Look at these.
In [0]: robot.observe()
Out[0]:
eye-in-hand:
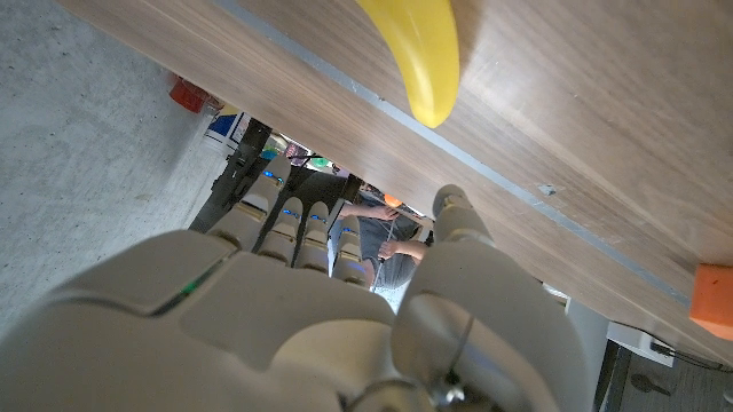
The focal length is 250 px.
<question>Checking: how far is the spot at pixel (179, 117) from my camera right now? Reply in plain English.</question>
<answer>82.2 centimeters from the camera.</answer>
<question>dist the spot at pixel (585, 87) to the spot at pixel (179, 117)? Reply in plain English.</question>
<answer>Estimated: 101.1 centimeters.</answer>
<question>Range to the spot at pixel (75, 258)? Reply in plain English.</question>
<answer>Maybe 65.9 centimeters.</answer>
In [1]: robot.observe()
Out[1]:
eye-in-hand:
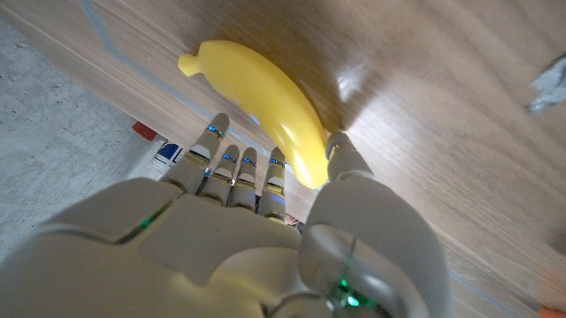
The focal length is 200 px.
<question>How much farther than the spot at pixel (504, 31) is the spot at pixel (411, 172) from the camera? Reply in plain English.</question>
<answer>The spot at pixel (411, 172) is 8.4 centimeters farther back.</answer>
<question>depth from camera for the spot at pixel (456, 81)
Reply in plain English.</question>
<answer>Maybe 8.8 centimeters.</answer>
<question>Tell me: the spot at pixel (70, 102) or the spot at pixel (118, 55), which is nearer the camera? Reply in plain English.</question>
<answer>the spot at pixel (118, 55)</answer>
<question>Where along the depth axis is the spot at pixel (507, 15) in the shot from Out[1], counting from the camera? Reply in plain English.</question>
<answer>Depth: 6.6 centimeters.</answer>
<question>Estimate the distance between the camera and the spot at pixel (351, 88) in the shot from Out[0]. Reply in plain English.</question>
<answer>Looks like 24.7 centimeters.</answer>
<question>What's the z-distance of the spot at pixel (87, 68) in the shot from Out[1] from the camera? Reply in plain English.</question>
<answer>31.3 centimeters, roughly.</answer>
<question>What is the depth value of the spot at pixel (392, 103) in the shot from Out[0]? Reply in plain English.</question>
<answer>The depth is 23.9 centimeters.</answer>
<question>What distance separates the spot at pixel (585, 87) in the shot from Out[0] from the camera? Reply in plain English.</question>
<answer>14.8 centimeters from the camera.</answer>
